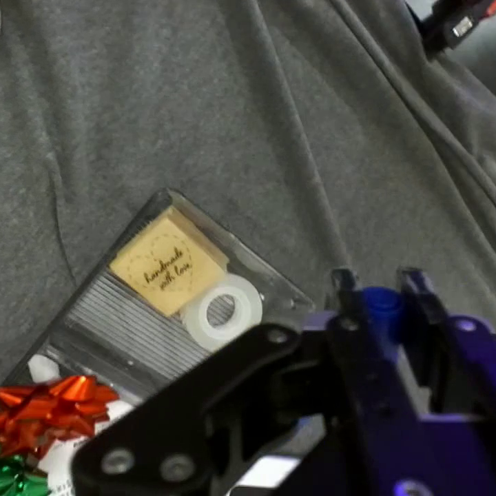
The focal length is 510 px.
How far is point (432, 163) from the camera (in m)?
0.404
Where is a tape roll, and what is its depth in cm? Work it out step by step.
Position in the image: (212, 336)
Edge pixels: (192, 336), (255, 289)
Apparent span = sqrt((255 - 192)^2 + (336 - 289)^2) = 79 px
Actual span: about 5.3 cm
Distance from the camera = focal length * actual span / apparent span = 510 * 5.3 / 79 = 34.2 cm
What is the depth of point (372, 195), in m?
0.397
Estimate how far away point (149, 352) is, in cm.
33.4
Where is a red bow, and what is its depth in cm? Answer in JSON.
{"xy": [50, 412], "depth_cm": 24.9}
